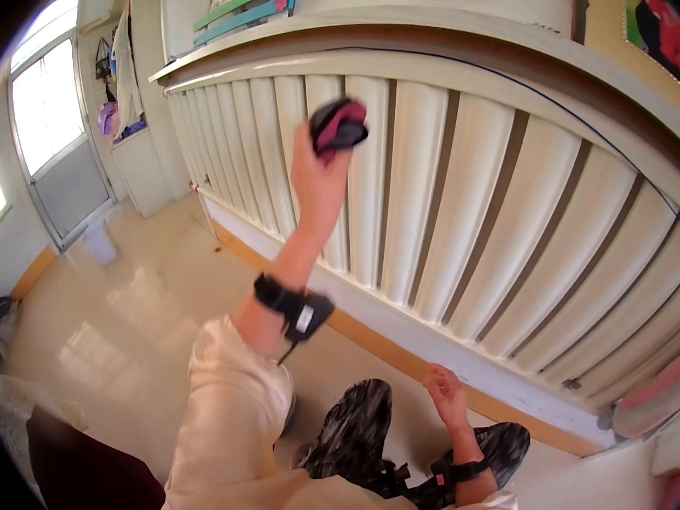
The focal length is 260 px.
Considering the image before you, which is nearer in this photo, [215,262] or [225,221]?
[225,221]

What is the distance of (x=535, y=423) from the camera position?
2.212 feet

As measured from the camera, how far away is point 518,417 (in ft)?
2.56

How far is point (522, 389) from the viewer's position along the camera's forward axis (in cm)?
57.4

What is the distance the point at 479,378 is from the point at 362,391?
38.4 centimetres

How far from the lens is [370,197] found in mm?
448

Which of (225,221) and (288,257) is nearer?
(288,257)

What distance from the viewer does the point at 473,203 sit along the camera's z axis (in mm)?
325

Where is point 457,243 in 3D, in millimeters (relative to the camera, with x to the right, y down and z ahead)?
(184, -19, 385)

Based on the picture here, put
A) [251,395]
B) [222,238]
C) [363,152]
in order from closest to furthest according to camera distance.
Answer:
[251,395] → [363,152] → [222,238]

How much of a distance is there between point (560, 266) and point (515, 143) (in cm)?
18.3

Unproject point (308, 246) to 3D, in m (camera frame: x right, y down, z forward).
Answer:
(-0.035, -0.010, 0.297)

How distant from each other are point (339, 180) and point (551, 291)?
1.156ft

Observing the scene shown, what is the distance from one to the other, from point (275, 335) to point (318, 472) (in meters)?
0.38

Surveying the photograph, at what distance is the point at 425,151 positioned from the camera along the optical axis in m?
0.32

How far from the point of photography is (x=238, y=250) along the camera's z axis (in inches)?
59.09

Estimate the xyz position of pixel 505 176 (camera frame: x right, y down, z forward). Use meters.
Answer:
(0.206, -0.101, 0.272)

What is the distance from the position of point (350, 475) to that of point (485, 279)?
0.49 meters

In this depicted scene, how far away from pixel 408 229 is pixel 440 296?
0.509 ft

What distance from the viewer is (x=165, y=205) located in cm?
173.9

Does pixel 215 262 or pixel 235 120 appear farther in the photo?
pixel 215 262

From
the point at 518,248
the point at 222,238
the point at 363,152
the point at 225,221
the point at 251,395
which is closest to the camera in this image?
the point at 251,395

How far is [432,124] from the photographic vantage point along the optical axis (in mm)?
293
